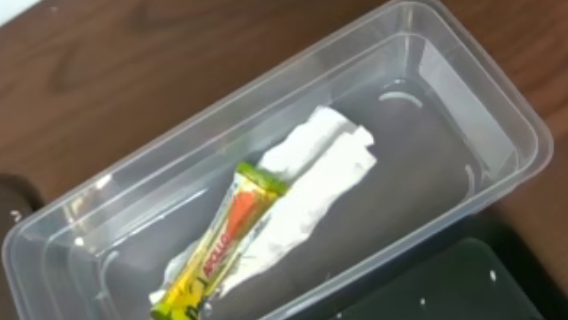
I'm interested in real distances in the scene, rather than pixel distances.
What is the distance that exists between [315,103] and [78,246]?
0.675ft

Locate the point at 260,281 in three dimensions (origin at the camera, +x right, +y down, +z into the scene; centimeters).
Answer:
(-1.8, 8.9, 42.2)

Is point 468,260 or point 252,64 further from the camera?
point 252,64

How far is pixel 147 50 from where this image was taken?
19.66 inches

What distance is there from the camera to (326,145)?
1.418 ft

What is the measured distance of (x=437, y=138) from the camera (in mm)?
435

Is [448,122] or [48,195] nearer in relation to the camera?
[448,122]

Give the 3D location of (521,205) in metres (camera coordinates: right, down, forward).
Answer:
(0.161, 0.031, 0.419)

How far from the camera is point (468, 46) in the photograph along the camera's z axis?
13.67 inches

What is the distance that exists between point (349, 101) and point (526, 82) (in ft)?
0.42

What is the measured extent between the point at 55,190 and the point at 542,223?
1.228 feet

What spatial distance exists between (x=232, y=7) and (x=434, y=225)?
0.848 ft

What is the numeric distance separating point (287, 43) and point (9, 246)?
0.27 m

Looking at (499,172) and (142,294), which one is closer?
(499,172)

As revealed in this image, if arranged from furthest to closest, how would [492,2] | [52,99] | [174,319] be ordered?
1. [52,99]
2. [492,2]
3. [174,319]

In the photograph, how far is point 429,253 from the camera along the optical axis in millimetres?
417

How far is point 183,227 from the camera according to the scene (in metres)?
0.44

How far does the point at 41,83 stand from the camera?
1.660ft

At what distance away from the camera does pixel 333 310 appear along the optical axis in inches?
16.32

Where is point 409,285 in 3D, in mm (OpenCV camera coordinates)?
(85, 87, 415)

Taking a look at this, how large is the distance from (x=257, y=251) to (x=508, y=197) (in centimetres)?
17.8

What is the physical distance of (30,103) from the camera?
19.77 inches

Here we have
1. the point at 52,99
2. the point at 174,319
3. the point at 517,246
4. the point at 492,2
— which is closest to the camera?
the point at 174,319
